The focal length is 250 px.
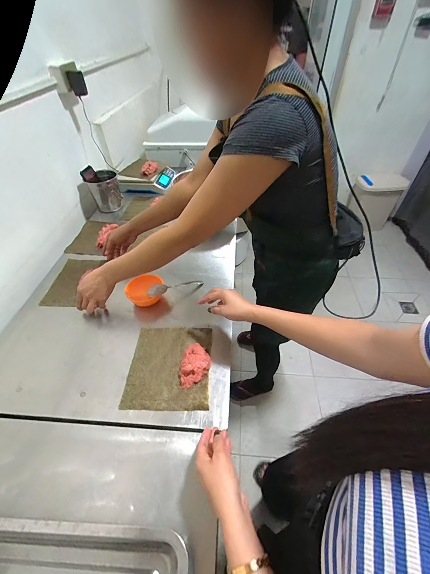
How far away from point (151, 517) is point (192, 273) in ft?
1.886

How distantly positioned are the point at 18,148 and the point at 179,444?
1064mm

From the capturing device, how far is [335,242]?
2.212 ft

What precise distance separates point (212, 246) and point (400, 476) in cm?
82.4

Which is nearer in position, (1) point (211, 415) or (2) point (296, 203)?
(1) point (211, 415)

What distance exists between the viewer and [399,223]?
6.826 ft

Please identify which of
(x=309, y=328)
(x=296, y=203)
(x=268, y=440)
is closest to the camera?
(x=309, y=328)

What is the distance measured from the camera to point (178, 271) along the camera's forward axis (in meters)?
0.807

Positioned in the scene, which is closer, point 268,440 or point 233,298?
point 233,298

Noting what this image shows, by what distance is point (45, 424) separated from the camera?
1.704 feet

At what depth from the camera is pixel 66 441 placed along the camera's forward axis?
50.6 cm

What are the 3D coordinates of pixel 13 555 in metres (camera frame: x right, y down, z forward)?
(-0.308, 0.410, 0.389)

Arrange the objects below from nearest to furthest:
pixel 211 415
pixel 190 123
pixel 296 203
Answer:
pixel 211 415 < pixel 296 203 < pixel 190 123

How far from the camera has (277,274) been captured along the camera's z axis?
803 millimetres

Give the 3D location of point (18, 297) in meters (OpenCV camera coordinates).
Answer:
(-0.647, 0.035, 0.836)

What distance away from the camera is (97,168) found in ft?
3.579

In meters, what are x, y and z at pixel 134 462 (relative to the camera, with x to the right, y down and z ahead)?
(-0.153, 0.332, 0.479)

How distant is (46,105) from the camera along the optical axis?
89.6 cm

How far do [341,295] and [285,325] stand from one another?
67.16 inches

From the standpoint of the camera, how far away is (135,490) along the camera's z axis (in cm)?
44.7

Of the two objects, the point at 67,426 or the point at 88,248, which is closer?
the point at 67,426

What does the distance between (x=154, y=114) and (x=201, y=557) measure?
208.4 centimetres

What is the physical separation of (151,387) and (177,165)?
1.310 metres
